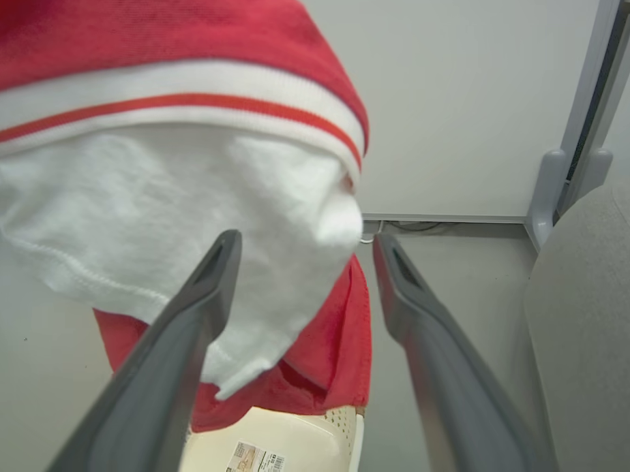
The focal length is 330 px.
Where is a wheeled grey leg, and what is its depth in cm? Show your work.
Position in the image: (556, 161)
Edges: (533, 244), (559, 149)
Span in the image = sqrt((559 - 533)^2 + (244 - 149)^2) = 98 px
Real span: about 20.1 cm
Depth = focal length * real span / span in the image = 330 * 20.1 / 98 = 67.7 cm
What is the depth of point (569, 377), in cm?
33.8
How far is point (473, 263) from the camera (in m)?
0.750
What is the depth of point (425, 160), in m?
0.705
